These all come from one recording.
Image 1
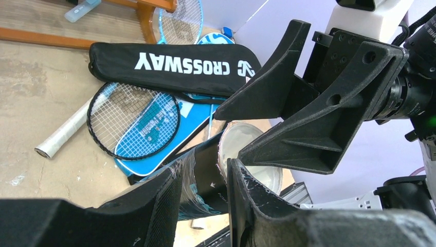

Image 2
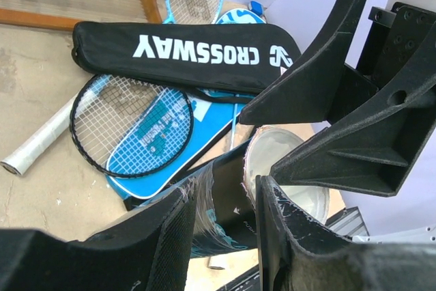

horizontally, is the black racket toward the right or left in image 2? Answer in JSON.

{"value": "left"}

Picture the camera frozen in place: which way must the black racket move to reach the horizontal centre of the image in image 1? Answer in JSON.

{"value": "right"}

